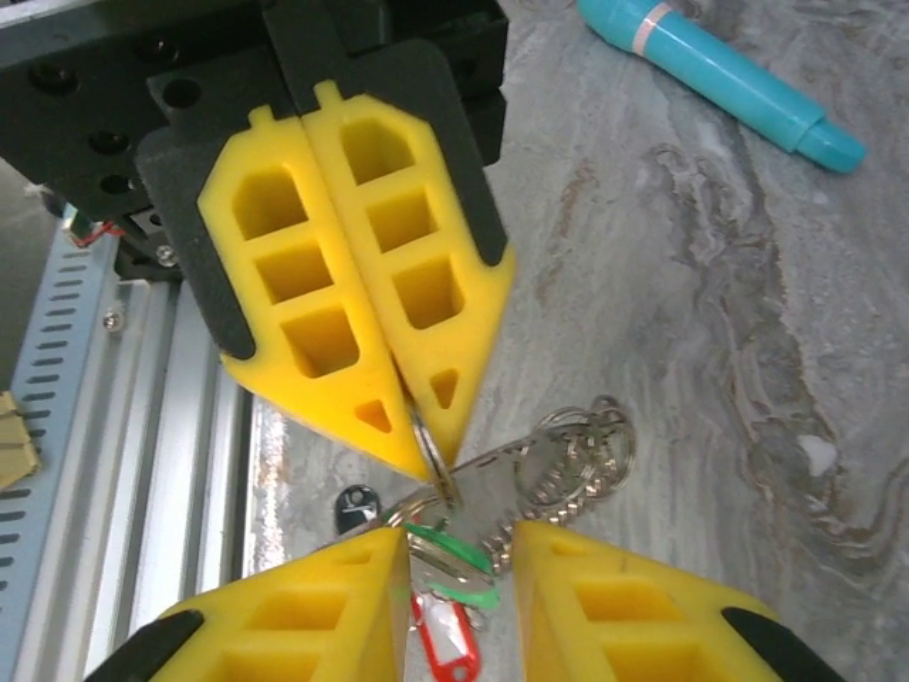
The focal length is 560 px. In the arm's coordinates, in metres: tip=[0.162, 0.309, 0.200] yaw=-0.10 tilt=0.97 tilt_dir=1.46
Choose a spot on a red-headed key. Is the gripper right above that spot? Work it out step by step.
Red-headed key: pixel (448, 640)
Spot straight below the gripper: (458, 620)
Error right in the picture ≈ -0.004 m
Error up in the picture ≈ -0.007 m
Picture right, in the arm's axes = (cos(yaw), sin(yaw)) = (cos(-0.10), sin(-0.10)) = (0.995, -0.100)
Picture up, in the arm's axes = (-sin(yaw), cos(yaw)) = (0.100, 0.995)
Move = error right · picture right + error up · picture up = -0.004 · (0.995, -0.100) + (-0.007) · (0.100, 0.995) = (-0.005, -0.007) m
Target = tip + move = (0.162, 0.309) + (-0.005, -0.007) = (0.157, 0.302) m
Length of the move = √((-0.005)² + (-0.007)²) = 0.009 m
Lined up (within 0.02 m)? 0.009 < 0.02, so yes
